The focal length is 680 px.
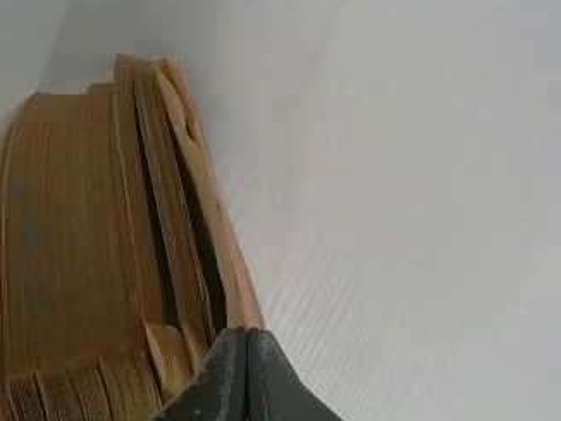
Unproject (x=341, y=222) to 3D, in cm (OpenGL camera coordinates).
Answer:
(2.5, -0.5, -27.9)

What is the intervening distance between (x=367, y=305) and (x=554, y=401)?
11.7 centimetres

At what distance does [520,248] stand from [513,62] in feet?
0.265

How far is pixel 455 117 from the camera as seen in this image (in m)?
0.281

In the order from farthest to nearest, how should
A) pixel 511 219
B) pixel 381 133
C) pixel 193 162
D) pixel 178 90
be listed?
pixel 511 219
pixel 381 133
pixel 178 90
pixel 193 162

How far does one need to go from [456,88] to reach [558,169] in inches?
2.45

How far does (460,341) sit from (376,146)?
0.100 meters

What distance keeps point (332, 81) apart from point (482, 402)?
16.9 cm

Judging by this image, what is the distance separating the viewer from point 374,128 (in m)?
0.273

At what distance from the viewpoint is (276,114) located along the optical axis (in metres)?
0.262

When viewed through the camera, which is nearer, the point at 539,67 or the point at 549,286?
the point at 539,67

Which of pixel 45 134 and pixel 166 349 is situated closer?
pixel 166 349

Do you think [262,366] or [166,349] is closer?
[262,366]

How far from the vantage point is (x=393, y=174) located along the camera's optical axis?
0.918ft

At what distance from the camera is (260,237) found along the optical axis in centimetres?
27.2

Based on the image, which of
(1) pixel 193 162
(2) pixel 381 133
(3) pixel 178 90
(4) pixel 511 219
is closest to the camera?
(1) pixel 193 162

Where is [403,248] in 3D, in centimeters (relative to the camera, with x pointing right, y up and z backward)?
(5.2, -1.6, -28.8)

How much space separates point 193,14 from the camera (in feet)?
0.809

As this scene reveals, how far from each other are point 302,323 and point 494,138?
112 millimetres

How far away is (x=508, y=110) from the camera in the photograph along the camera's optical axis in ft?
0.940

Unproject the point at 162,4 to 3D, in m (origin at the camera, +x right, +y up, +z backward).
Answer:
(-0.042, 0.073, -0.243)

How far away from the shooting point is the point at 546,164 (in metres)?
0.297

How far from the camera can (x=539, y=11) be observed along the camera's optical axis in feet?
0.919
